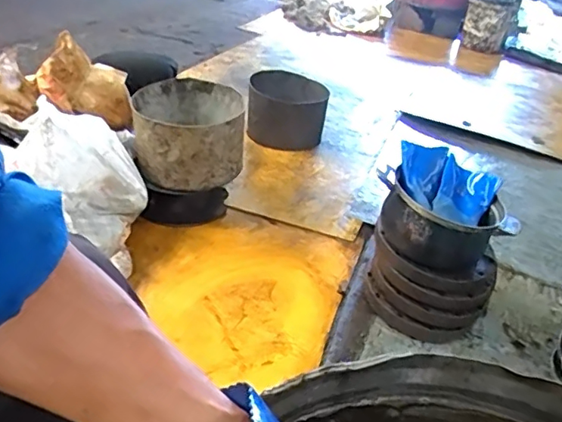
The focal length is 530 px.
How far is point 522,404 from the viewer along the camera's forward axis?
1.842 feet

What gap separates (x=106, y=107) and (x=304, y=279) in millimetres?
677

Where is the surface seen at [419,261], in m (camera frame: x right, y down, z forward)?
(0.276, 0.099, 1.055)

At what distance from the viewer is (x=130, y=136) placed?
4.653 feet

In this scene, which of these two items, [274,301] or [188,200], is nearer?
[274,301]

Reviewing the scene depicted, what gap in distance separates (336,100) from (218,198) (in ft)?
2.988

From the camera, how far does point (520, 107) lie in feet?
7.735

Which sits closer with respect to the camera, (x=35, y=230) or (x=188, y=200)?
(x=35, y=230)

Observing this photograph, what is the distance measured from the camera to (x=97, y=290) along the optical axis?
1.209 feet

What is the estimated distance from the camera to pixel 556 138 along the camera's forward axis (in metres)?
2.230

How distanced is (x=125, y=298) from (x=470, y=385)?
373mm

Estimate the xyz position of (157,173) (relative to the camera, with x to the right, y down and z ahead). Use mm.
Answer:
(-304, -94, 1334)

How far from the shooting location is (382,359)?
539 mm

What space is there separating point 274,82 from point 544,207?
0.975 meters

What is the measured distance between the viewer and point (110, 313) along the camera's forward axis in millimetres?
368

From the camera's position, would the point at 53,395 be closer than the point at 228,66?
Yes

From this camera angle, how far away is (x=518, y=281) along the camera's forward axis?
1.280 metres

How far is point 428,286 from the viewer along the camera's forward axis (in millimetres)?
1070

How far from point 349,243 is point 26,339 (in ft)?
3.741

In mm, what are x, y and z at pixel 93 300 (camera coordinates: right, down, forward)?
(-124, 59, 364)

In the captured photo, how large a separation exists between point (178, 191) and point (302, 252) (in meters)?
0.350

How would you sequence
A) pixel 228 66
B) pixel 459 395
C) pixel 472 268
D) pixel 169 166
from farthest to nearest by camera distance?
pixel 228 66, pixel 169 166, pixel 472 268, pixel 459 395

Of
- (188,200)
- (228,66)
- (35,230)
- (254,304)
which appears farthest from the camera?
(228,66)
